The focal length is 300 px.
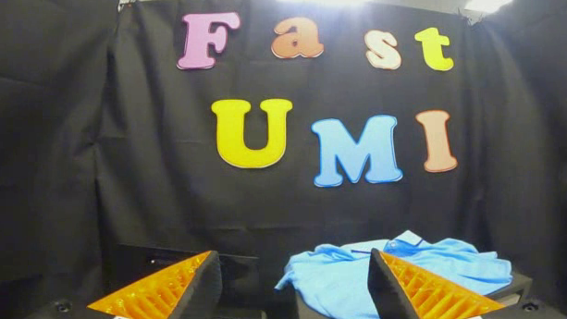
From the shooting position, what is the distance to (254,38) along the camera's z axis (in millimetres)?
1242

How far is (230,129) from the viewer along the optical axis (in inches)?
46.04

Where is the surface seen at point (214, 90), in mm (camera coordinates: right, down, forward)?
(-289, -323, 1195)

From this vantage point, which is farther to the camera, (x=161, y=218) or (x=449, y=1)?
(x=449, y=1)

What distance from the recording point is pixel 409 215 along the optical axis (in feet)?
3.736

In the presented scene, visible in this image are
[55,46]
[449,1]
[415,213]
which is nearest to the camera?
[55,46]

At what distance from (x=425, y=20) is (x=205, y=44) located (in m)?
1.125

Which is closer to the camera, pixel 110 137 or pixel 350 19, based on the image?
pixel 110 137

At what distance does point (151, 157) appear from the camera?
42.43 inches

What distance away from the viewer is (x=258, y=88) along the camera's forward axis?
1.213 m

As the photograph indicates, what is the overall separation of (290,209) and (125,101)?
0.815 m

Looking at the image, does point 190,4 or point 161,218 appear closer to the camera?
point 161,218

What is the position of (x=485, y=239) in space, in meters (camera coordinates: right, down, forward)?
(0.863, 0.423, 1.063)

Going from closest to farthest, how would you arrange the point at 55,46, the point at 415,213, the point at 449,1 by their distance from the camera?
the point at 55,46 → the point at 415,213 → the point at 449,1

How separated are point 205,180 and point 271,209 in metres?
0.277

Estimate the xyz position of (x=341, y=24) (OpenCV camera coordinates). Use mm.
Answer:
(268, -723, 1268)

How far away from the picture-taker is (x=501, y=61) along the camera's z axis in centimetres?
109.6

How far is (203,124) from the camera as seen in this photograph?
115.9 cm

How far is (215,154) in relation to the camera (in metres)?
1.149

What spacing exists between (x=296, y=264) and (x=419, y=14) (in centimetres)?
150.5

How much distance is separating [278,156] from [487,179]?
922 mm

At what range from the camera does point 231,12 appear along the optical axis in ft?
4.099

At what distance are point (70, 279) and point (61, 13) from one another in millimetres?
1136
